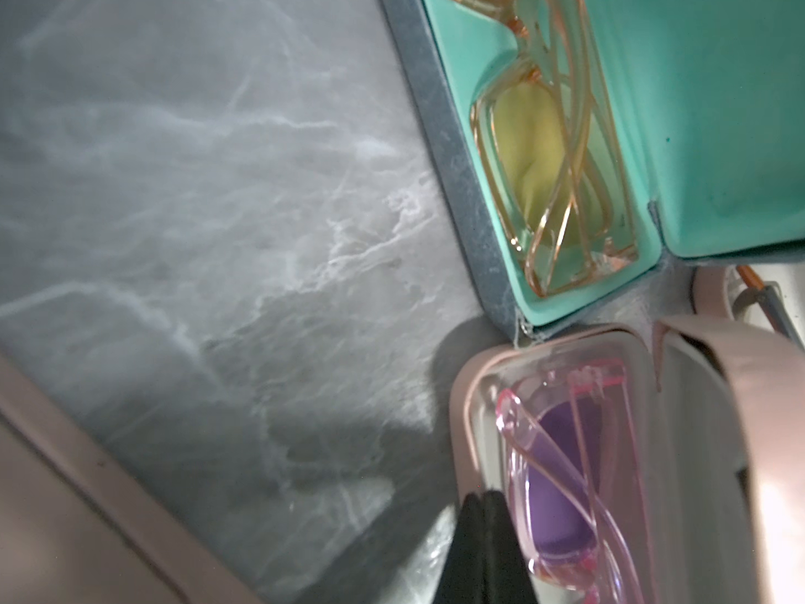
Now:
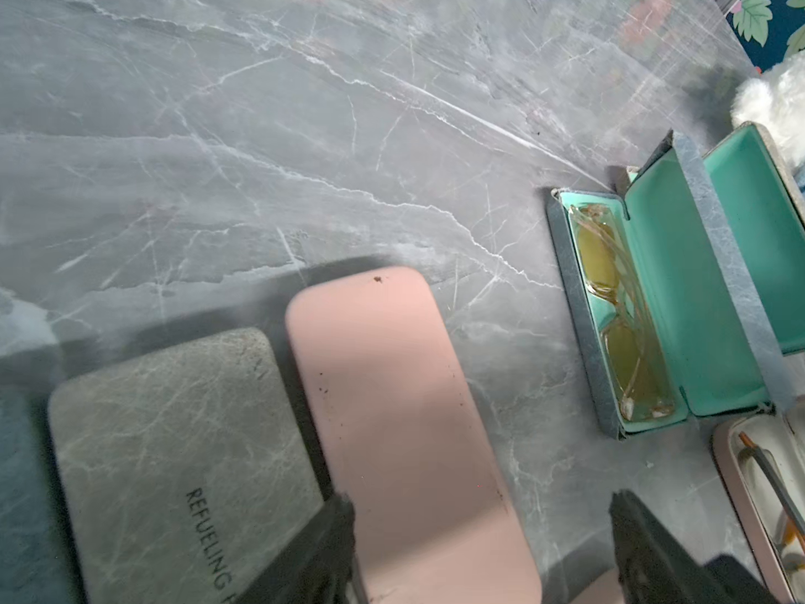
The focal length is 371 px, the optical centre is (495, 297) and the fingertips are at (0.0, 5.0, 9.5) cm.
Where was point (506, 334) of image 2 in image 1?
[198, 135]
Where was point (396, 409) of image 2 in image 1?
out of view
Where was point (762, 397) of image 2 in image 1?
out of view
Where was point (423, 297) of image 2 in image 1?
out of view
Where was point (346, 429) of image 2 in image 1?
out of view
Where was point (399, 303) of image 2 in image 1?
out of view
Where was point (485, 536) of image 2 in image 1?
out of view
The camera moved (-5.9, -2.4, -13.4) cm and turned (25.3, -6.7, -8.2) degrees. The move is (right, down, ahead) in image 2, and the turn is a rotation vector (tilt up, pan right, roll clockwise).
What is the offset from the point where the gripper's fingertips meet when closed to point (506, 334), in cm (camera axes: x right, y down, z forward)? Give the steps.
Match in image 1: (198, 135)
Lens distortion: small
With the camera's turn undone = (198, 135) rotated by (-25.3, 6.7, 8.2) degrees = (298, 282)
Disparity in x = 298 - 506 = -208 px
Pixels from centre = 298 - 495 = -197 px
Depth = (focal length * move right - pixels from centre * move ahead) / disparity = (371 * (-5.9) - (-197) * (-13.4)) / (-208) = (-2188.9 - 2639.8) / (-208) = -4828.7 / (-208) = 23.2 cm
Right of the camera = (x - centre x) * depth / focal length = (506 - 495) * 23.2 / 371 = 0.7 cm
Down from the camera = (y - centre y) * depth / focal length = (334 - 297) * 23.2 / 371 = 2.3 cm
Offset = (right, down, depth) - fingertips = (0.7, 2.3, 23.2) - (0.0, 5.0, 9.5) = (0.7, -2.7, 13.7) cm
If I closed now, would that point be between the fingertips? no
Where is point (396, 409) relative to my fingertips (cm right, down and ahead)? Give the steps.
Match in image 1: out of view, so can't triangulate
Estimated depth ≈ 16.2 cm
Right of the camera ≈ -4.3 cm
Down from the camera ≈ 4.6 cm
Offset = (right, down, depth) - fingertips = (-4.3, 4.6, 16.2) - (0.0, 5.0, 9.5) = (-4.3, -0.4, 6.7) cm
If I closed now, would that point be between the fingertips? no
